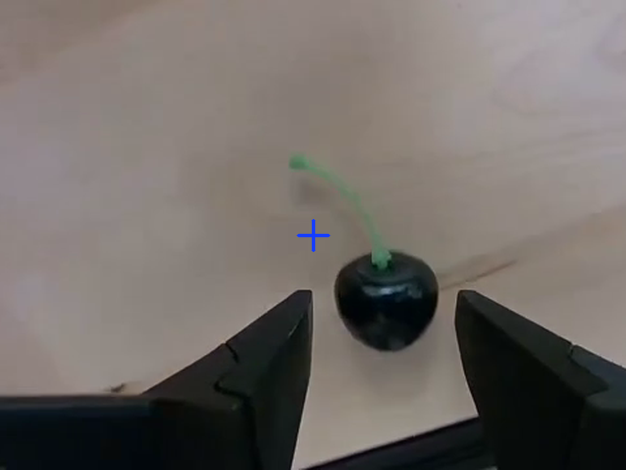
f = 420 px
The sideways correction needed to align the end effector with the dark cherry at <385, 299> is 0.1 inches to the left.
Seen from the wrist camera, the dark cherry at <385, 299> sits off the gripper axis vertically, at 0.2 inches up.
